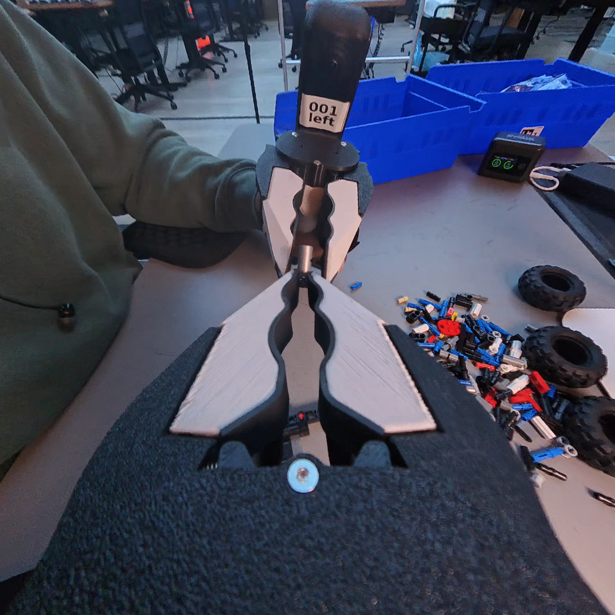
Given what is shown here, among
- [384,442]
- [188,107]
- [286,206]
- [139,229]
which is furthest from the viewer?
[188,107]

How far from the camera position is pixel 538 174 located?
446mm

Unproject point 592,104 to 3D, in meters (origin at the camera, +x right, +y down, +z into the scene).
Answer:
(0.494, -0.351, 0.464)

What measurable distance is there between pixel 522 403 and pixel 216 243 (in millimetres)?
366

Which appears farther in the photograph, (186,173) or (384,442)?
(186,173)

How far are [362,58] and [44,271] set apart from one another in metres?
0.304

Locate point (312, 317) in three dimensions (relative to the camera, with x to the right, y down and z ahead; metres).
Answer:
(0.006, 0.011, 0.299)

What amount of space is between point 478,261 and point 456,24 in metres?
2.473

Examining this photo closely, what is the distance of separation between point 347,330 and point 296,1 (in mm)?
3208

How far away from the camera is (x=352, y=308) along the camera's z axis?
105mm

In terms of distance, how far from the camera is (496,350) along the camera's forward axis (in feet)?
0.843

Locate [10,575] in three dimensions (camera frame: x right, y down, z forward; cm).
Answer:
(-19.1, 17.3, 17.9)

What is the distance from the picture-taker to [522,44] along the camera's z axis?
2564 millimetres

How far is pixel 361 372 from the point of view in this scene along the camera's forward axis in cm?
7.9

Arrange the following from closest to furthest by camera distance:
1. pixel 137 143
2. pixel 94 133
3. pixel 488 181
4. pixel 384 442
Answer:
pixel 384 442 → pixel 94 133 → pixel 137 143 → pixel 488 181

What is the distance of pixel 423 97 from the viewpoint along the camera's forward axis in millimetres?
513

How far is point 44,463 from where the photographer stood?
8.60 inches

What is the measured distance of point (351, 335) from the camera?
92 millimetres

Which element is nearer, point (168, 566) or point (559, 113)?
point (168, 566)

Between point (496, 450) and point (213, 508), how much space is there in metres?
0.060

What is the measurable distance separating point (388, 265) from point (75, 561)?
1.132 feet

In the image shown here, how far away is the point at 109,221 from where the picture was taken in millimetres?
326

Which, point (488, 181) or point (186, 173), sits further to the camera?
point (488, 181)
